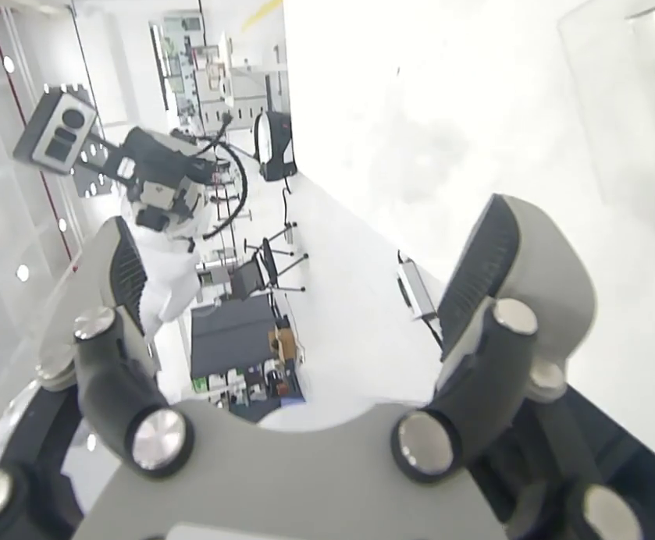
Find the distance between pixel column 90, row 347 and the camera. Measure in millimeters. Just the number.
78
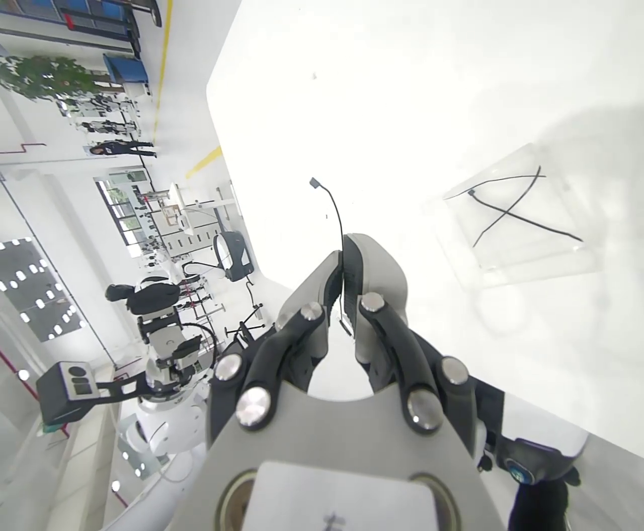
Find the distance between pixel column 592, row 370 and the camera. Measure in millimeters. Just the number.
189
